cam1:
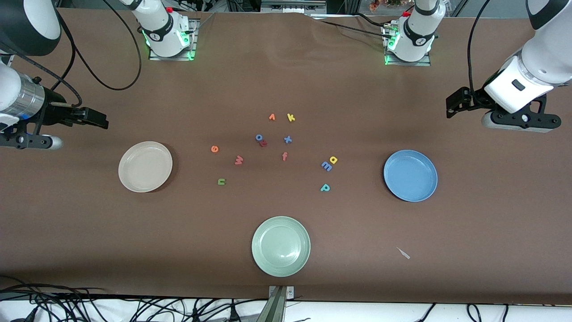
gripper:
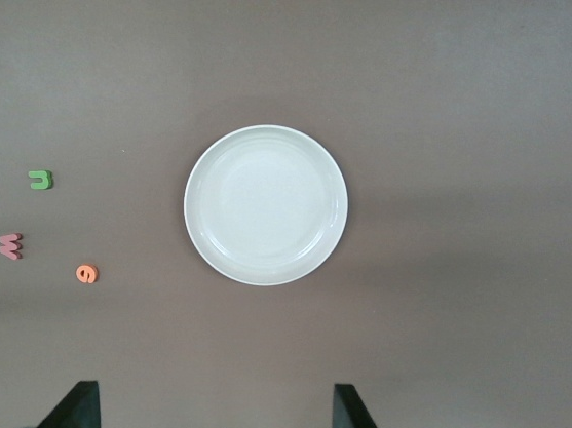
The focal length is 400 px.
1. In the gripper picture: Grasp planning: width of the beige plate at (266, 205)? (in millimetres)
approximately 199mm
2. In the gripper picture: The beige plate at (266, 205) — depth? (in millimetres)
approximately 501mm
